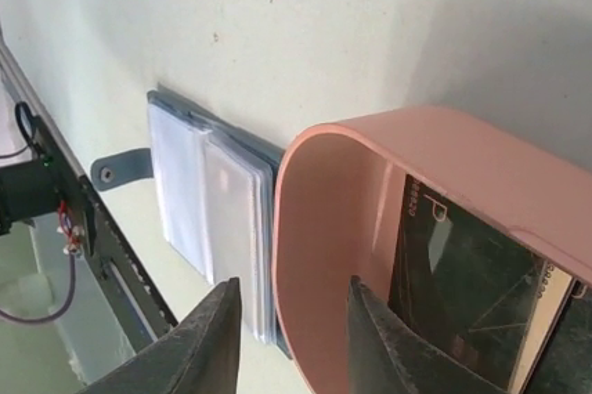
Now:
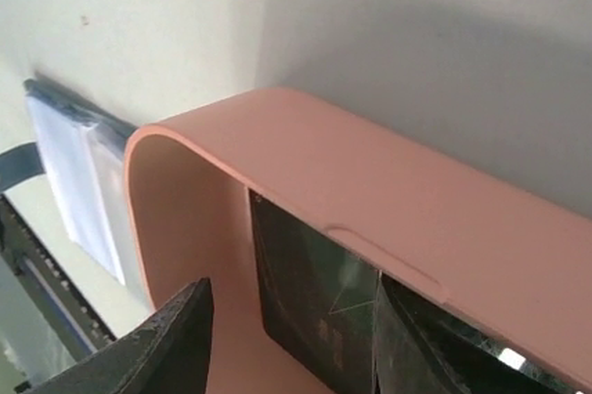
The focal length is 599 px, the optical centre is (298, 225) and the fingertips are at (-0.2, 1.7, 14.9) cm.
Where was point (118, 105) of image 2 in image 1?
[234, 113]
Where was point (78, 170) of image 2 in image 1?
[185, 172]
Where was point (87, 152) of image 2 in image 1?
[199, 155]
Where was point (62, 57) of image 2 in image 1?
[187, 70]
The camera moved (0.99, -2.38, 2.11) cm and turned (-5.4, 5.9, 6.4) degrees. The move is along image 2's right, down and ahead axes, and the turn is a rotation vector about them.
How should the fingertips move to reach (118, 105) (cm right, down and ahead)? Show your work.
Same point in image 1: (234, 113)
Lens distortion: small
With the camera's turn undone = (234, 113) rotated by (5.4, -5.9, -6.4) degrees = (153, 63)
Parallax in y = 63 - 105 = -42 px
Pixels from centre = 63 - 225 = -162 px
Depth = (focal length × move down - pixels from centre × move ahead) / parallax = (599 × (-2.38) - (-162) × 2.11) / (-42) = (-1425.62 - (-341.82)) / (-42) = -1083.8 / (-42) = 25.8 cm
Right of the camera = (x - centre x) × depth / focal length = (118 - 298) × 25.8 / 599 = -7.8 cm
Down from the camera = (y - centre y) × depth / focal length = (105 - 225) × 25.8 / 599 = -5.2 cm
Offset = (right, down, depth) - fingertips = (-7.8, -5.2, 25.8) - (-0.2, 1.7, 14.9) = (-7.6, -6.9, 10.9) cm
Is that point where the fingertips would close? no
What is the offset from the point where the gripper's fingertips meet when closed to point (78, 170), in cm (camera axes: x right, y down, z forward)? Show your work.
Same point in image 1: (185, 172)
Lens distortion: small
With the camera's turn undone = (185, 172) rotated by (5.4, -5.9, -6.4) degrees = (109, 129)
Parallax in y = 129 - 170 = -41 px
Pixels from centre = 129 - 225 = -96 px
Depth = (focal length × move down - pixels from centre × move ahead) / parallax = (599 × (-2.38) - (-96) × 2.11) / (-41) = (-1425.62 - (-202.56)) / (-41) = -1223.06 / (-41) = 29.8 cm
Right of the camera = (x - centre x) × depth / focal length = (78 - 298) × 29.8 / 599 = -10.9 cm
Down from the camera = (y - centre y) × depth / focal length = (170 - 225) × 29.8 / 599 = -2.7 cm
Offset = (right, down, depth) - fingertips = (-10.9, -2.7, 29.8) - (-0.2, 1.7, 14.9) = (-10.7, -4.4, 14.9) cm
Is that point where the fingertips would close? no
